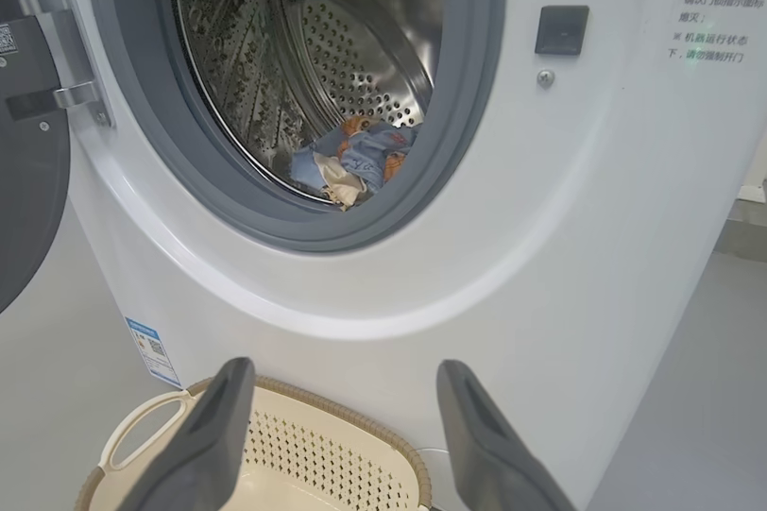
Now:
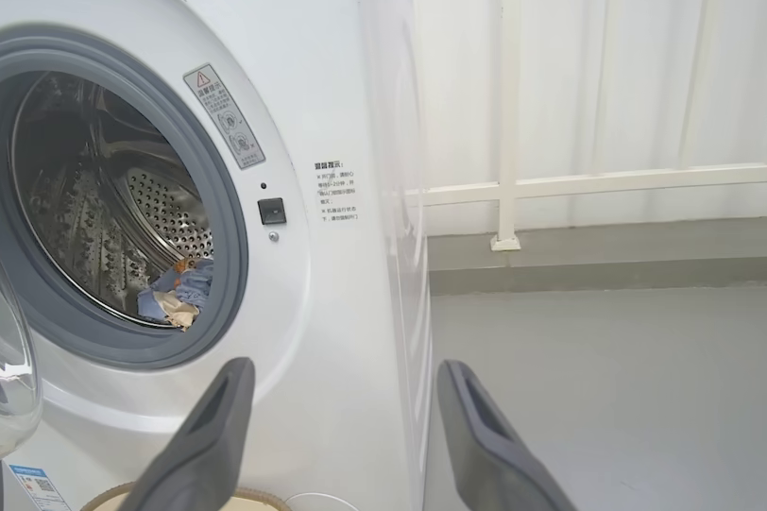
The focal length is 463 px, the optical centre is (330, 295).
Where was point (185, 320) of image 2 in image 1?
[347, 196]
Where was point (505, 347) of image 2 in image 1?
[717, 328]
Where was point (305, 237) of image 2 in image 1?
[610, 84]
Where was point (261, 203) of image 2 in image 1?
[546, 13]
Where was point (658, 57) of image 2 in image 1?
out of view
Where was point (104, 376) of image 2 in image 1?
[238, 244]
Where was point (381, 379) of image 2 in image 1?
[639, 346]
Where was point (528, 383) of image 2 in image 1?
[743, 384]
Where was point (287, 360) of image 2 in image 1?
[494, 281]
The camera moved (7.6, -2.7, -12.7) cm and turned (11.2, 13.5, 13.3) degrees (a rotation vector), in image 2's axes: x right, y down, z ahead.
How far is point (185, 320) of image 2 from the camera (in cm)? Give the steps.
Match in image 1: (347, 196)
Lens distortion: small
Corrected for the turn = (347, 196) rotated by (-11.2, -13.5, -13.3) degrees = (225, 298)
Disparity in x = 225 - 185 = 40 px
Pixels from centre = 225 - 330 = -105 px
Depth = (focal length · move right - pixels from centre · move ahead) / disparity = (463 · 7.6 - (-105) · (-12.7)) / 40 = (3518.8 - 1333.5) / 40 = 2185.3 / 40 = 54.6 cm
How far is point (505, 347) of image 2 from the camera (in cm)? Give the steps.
Match in image 1: (717, 328)
Lens distortion: too large to triangulate
Depth by eye ≈ 90.5 cm
